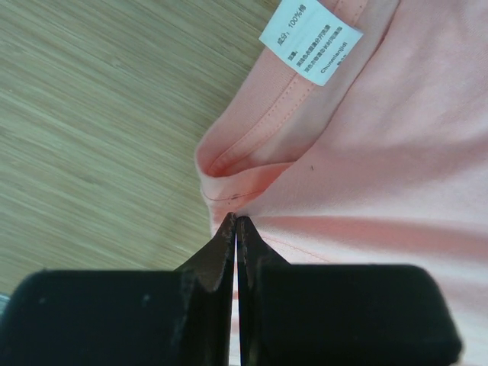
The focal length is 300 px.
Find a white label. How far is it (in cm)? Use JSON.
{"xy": [310, 40], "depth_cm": 11.6}
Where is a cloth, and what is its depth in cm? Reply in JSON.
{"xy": [361, 168], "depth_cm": 14.9}
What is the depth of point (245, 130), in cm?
14.8
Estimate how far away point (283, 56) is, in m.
0.123
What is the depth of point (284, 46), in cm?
12.0
